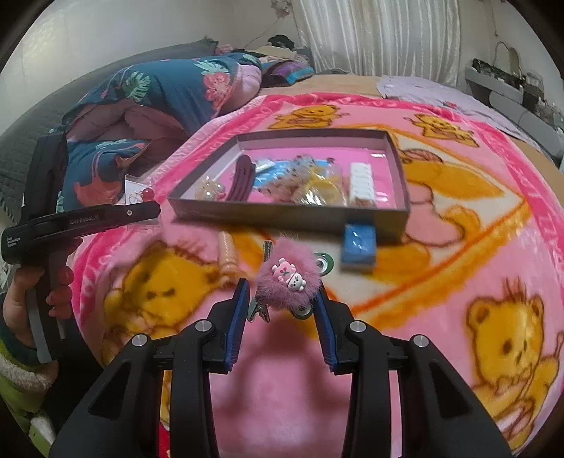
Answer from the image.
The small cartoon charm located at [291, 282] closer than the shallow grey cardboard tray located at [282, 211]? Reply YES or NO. YES.
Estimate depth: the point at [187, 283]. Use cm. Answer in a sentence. Relative to the camera, the point at [187, 283] sits at a depth of 20.4cm.
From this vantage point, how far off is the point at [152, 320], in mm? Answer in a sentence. The distance between the lens and the point at [152, 320] is 177mm.
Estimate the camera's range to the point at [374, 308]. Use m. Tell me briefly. From the lens, the point at [374, 308] is about 0.155m away.
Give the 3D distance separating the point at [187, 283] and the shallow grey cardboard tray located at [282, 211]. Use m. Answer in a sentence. The straight-line distance between the point at [187, 283] and the shallow grey cardboard tray located at [282, 211] is 0.123m.
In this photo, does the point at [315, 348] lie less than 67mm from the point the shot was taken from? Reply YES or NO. NO.
